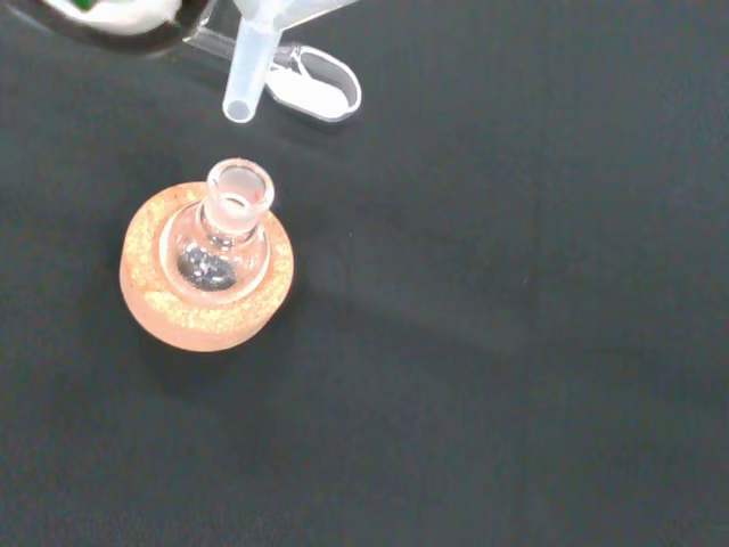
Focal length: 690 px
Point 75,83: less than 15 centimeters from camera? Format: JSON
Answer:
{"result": false}
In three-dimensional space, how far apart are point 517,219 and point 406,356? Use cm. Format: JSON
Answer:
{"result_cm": 13.0}
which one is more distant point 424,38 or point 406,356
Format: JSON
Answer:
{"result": "point 424,38"}
